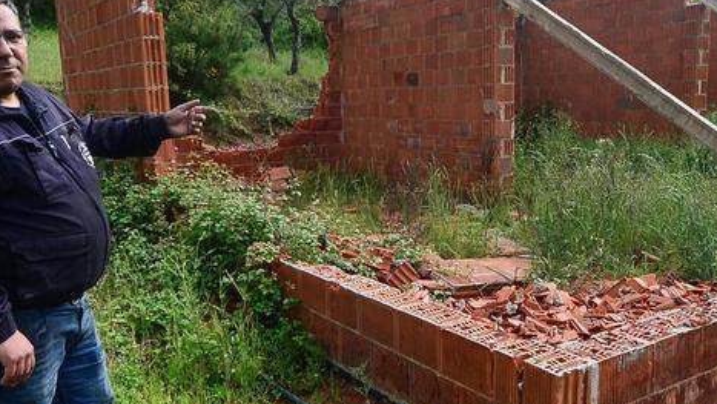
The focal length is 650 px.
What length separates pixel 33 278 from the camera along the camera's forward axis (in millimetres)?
1890

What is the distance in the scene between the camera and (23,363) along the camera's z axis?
1.78m

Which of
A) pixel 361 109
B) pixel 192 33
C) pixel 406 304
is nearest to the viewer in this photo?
pixel 406 304

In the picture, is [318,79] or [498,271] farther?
[318,79]

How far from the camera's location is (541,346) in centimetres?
218

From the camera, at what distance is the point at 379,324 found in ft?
8.71

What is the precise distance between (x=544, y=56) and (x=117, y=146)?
350 inches

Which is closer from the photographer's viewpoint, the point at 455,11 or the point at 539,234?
the point at 539,234

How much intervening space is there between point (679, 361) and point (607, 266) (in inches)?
59.4

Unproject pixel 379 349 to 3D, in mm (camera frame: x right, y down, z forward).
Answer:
(94, 587, 2688)

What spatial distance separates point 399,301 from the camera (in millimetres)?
2669

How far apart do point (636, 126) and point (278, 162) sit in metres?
4.75

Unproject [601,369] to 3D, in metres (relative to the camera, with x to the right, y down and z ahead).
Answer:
(0.76, 0.52, 2.03)

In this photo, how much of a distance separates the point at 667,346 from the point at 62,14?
6242mm

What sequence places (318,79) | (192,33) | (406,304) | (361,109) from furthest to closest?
(318,79) → (192,33) → (361,109) → (406,304)

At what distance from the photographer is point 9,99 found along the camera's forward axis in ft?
6.57

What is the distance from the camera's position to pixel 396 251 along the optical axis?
3.72 metres

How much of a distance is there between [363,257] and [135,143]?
1.37m

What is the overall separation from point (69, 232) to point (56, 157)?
23cm

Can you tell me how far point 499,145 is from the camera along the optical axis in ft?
18.1

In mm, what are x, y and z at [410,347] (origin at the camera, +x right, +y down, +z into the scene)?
(204, 546, 2517)

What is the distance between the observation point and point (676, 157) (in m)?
6.32
